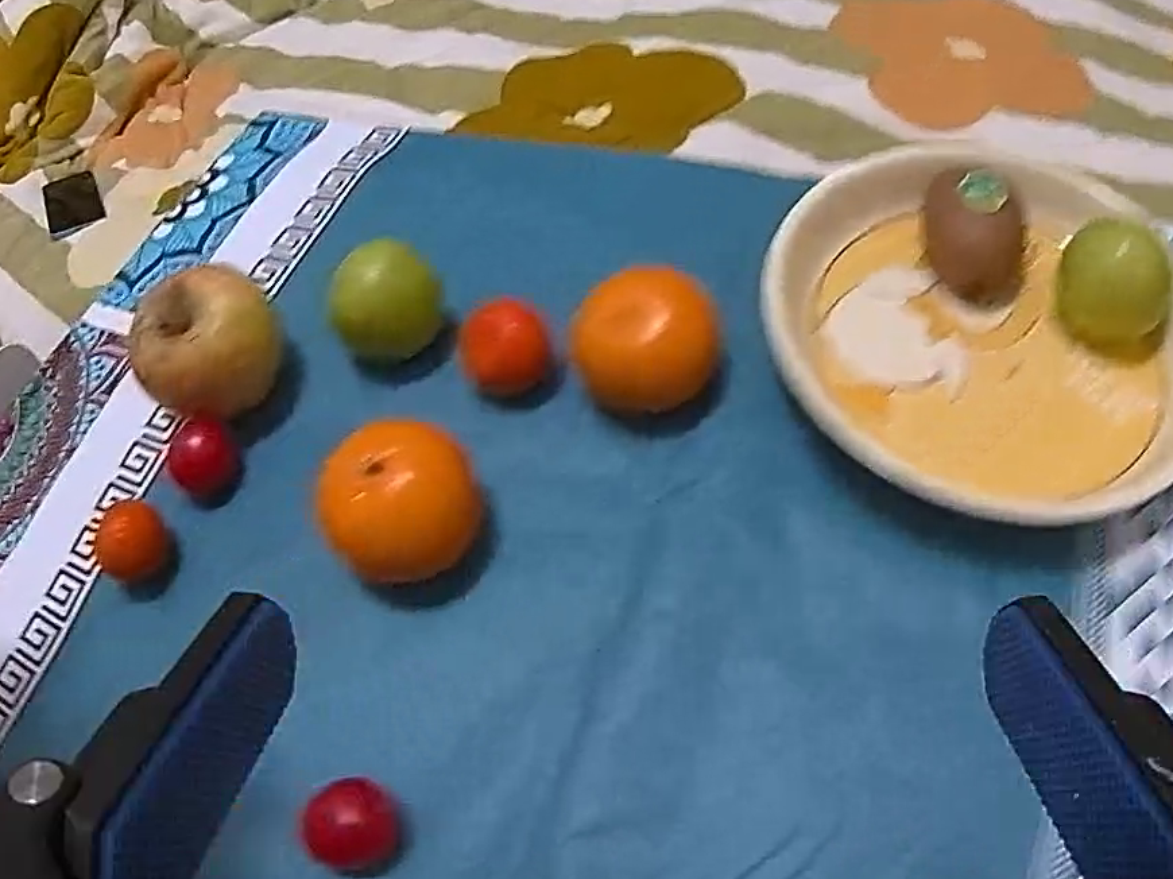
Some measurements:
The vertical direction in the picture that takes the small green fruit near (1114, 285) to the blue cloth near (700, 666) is down.
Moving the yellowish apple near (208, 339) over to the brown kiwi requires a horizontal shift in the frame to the right.
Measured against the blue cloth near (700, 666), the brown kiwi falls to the right in the image.
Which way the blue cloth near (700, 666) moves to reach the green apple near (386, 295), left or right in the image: left.
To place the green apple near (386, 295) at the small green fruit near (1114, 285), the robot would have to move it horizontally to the right in the image.
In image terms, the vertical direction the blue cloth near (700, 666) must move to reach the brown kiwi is up.
